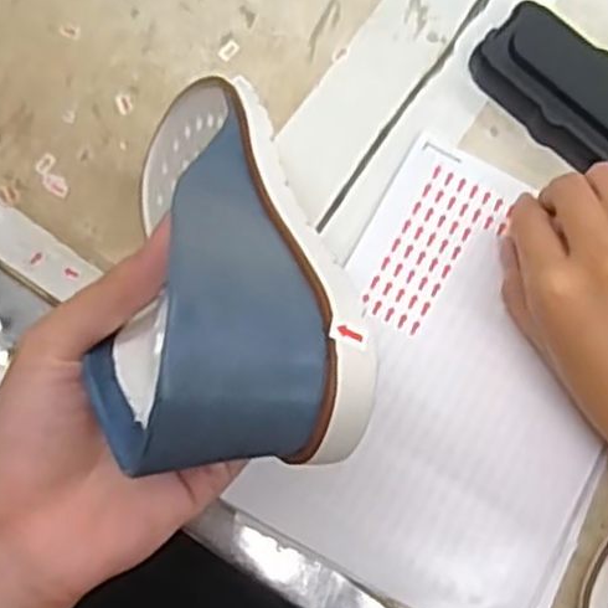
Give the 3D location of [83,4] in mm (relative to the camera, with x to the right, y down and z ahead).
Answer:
(-120, -163, 485)

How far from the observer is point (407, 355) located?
42.4cm

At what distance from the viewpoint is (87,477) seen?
0.956 feet

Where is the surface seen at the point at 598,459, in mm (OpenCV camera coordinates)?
(139, 73, 411)

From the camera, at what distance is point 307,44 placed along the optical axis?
0.477 meters

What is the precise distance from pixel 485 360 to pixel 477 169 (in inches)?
3.91

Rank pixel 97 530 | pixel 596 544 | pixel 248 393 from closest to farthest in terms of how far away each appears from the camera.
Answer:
pixel 248 393 → pixel 97 530 → pixel 596 544

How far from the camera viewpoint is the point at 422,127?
45.9 cm

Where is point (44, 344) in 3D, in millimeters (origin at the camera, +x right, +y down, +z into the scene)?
(-83, 13, 282)

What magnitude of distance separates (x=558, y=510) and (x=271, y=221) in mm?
222

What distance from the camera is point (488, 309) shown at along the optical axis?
1.413 feet

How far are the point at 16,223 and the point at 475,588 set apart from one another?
11.45 inches

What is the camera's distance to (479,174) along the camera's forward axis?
0.449 m

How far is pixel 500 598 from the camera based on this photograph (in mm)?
394

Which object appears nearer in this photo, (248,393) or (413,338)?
(248,393)

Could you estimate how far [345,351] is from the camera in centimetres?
22.9

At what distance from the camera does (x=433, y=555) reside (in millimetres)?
402

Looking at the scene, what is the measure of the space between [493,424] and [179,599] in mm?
315

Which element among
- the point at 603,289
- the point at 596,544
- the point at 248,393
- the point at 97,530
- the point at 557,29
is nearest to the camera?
the point at 248,393

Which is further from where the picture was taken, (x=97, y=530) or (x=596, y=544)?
(x=596, y=544)

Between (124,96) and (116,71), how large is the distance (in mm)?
16

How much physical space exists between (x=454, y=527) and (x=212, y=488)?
0.149 m

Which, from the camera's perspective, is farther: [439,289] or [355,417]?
[439,289]
